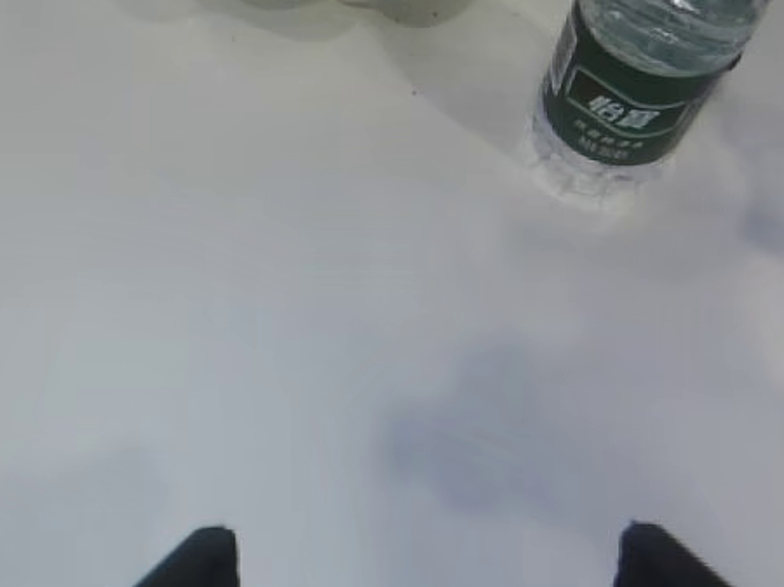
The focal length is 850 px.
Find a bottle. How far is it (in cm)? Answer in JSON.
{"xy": [648, 42], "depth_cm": 27.0}
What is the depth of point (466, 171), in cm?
35.1
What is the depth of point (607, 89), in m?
0.293
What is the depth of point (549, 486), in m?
0.312
